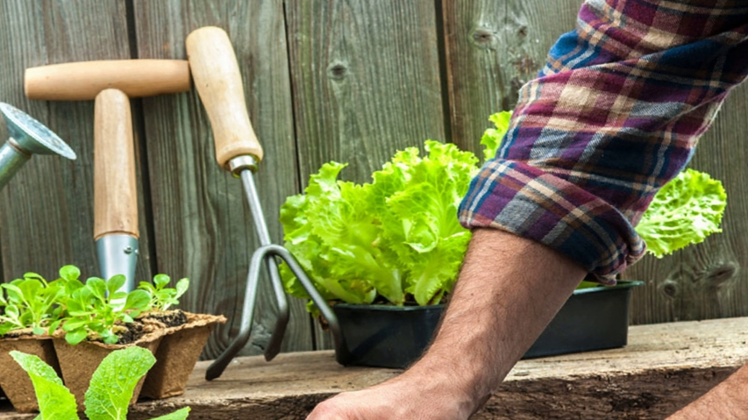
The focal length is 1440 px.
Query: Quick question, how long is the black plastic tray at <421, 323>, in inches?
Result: My estimate is 8.5 in.
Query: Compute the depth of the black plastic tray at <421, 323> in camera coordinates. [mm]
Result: I'd say 1069 mm.
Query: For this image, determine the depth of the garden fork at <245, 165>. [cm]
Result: The garden fork at <245, 165> sits about 113.0 cm away.
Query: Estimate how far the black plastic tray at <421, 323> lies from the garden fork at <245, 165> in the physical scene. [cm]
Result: Straight line: 18.9 cm.
